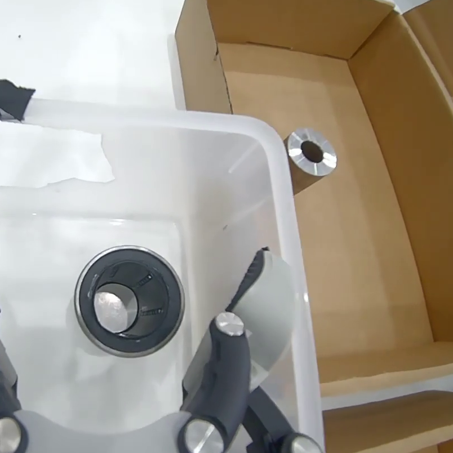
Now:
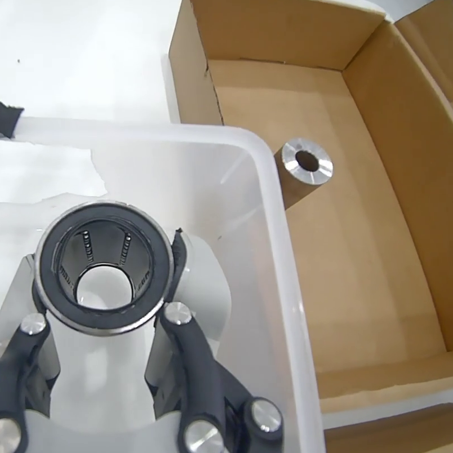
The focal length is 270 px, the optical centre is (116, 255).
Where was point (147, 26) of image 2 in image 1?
[153, 4]
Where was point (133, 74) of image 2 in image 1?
[138, 54]
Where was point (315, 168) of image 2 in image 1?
[319, 159]
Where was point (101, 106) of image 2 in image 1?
[105, 88]
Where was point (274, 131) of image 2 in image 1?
[279, 120]
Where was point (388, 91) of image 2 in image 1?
[393, 84]
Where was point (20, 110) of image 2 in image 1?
[31, 91]
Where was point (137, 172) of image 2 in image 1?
[145, 158]
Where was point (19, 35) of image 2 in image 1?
[20, 9]
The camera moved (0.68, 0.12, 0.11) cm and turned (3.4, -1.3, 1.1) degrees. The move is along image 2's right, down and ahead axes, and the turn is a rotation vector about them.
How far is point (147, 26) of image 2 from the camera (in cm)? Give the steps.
Same point in image 1: (153, 4)
Lens distortion: too large to triangulate
Estimated depth ~ 28.5 cm
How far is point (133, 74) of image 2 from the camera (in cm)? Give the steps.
Same point in image 1: (138, 54)
Lens distortion: too large to triangulate
Estimated depth ~ 26.1 cm
